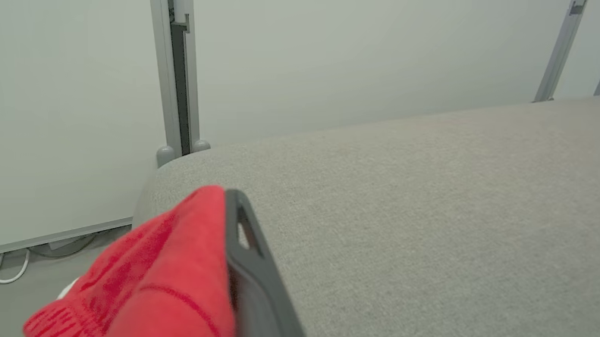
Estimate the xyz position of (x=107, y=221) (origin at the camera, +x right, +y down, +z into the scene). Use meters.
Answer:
(-0.427, 0.118, 0.757)

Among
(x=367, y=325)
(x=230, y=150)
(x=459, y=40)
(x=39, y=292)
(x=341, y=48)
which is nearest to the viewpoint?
(x=367, y=325)

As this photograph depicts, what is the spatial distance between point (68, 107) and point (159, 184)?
1.066 ft

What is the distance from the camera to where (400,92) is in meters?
0.990

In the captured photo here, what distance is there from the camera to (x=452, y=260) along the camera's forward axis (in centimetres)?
32.1

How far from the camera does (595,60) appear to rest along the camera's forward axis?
1.167m

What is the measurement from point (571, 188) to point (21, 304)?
0.886m

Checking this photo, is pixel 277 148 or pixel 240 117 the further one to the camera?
pixel 240 117

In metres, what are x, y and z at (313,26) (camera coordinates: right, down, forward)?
(0.025, -0.293, 0.789)

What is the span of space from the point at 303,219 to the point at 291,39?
525mm

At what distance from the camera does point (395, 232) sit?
1.139ft

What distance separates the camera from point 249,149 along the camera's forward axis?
507 millimetres

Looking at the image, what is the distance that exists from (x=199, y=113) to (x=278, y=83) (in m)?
0.186

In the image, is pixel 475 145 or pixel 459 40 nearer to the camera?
pixel 475 145

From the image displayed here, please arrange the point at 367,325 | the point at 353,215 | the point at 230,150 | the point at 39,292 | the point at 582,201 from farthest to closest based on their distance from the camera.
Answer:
the point at 39,292 > the point at 230,150 > the point at 582,201 > the point at 353,215 > the point at 367,325

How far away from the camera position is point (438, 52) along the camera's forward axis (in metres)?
0.987

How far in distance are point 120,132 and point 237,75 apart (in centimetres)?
26.5

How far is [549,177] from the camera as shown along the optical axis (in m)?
0.449

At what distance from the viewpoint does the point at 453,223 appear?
362 millimetres

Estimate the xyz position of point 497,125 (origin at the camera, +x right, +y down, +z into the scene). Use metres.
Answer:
(0.286, -0.063, 0.604)

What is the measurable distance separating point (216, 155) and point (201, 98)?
0.295 meters

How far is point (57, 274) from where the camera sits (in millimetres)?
708
